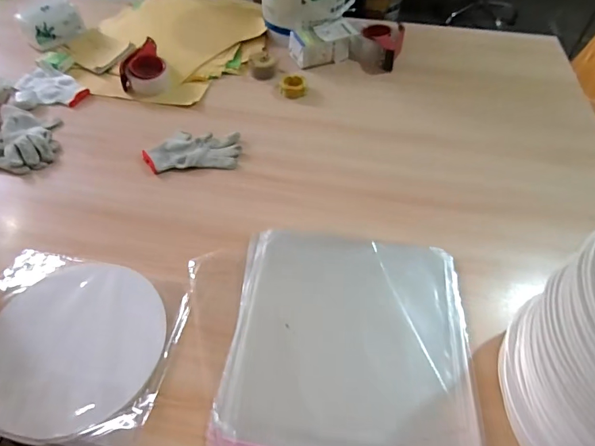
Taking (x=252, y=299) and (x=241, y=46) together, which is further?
(x=241, y=46)

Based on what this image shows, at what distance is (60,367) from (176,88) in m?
0.665

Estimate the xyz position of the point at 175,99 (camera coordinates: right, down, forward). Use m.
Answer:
(-0.281, -0.283, 0.900)

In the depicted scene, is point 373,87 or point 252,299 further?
point 373,87

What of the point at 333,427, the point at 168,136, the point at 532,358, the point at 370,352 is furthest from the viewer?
the point at 168,136

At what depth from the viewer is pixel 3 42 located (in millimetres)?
1086

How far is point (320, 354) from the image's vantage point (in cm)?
55.1

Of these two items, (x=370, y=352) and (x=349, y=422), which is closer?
(x=349, y=422)

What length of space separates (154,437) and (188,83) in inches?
30.11

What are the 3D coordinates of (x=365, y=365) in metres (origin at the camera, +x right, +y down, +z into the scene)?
(0.090, 0.190, 0.545)

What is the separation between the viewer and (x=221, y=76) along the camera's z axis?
3.212 ft

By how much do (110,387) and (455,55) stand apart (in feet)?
3.473

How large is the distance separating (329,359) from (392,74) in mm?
773

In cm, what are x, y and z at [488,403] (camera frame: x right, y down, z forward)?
(23.8, 22.6, 52.3)

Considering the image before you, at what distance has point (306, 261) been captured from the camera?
0.639m

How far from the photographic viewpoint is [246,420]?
48.7cm

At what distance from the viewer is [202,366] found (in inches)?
20.82

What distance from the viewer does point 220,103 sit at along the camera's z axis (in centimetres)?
90.9

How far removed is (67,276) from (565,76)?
3.730 ft

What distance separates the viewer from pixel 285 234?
2.174 ft

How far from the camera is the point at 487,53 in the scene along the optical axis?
1.055 meters

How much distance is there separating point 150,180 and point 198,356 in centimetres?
37.0

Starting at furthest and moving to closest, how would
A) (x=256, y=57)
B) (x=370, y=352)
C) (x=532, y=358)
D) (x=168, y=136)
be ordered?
(x=256, y=57)
(x=168, y=136)
(x=370, y=352)
(x=532, y=358)
